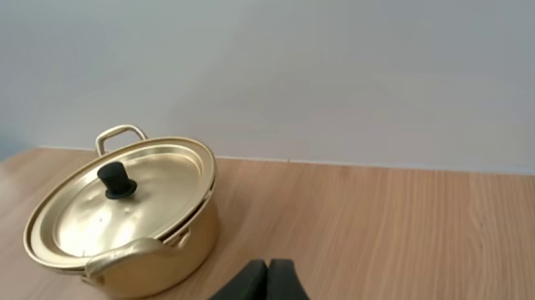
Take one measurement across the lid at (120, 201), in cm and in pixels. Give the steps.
Real span ~ 16.9 cm
Opposite edges: (24, 237), (214, 167)
Span in pixels = sqrt((214 - 24)**2 + (237 - 167)**2) = 202 px
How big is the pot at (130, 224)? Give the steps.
Real span ~ 16.1 cm
Opposite edges: (97, 288), (163, 137)
Span in pixels = sqrt((163 - 97)**2 + (288 - 137)**2) = 165 px
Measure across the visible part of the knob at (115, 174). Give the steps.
Real span ~ 3.2 cm
Opposite edges: (110, 162), (124, 196)
Span in pixels = sqrt((124 - 110)**2 + (196 - 162)**2) = 37 px
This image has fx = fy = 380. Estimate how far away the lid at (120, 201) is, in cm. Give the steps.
Depth = focal length * real span / span in pixels = 380 * 16.9 / 202 = 31.8 cm
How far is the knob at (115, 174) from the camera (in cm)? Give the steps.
Depth = focal length * real span / span in pixels = 380 * 3.2 / 37 = 32.9 cm
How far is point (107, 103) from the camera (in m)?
0.490
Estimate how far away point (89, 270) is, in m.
0.276
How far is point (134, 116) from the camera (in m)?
0.492
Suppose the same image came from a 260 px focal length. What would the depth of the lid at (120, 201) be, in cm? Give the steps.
Depth = focal length * real span / span in pixels = 260 * 16.9 / 202 = 21.8 cm
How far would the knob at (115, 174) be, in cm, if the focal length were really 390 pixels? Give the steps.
Depth = focal length * real span / span in pixels = 390 * 3.2 / 37 = 33.7 cm
